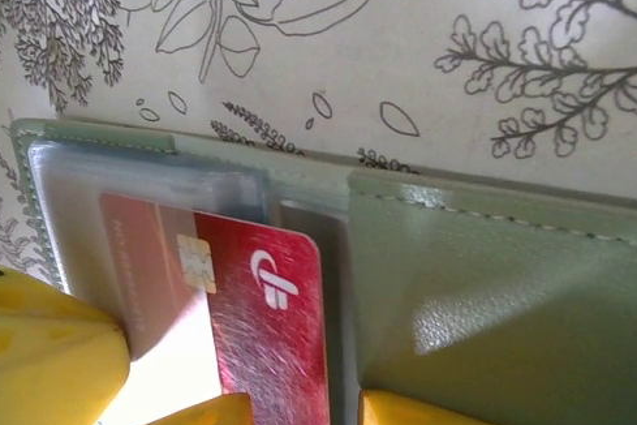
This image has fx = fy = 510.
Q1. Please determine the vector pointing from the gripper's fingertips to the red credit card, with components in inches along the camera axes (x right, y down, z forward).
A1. (-0.3, -1.1, -0.3)

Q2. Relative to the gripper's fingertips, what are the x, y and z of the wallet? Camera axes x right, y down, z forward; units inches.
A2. (1.2, -0.9, -1.1)

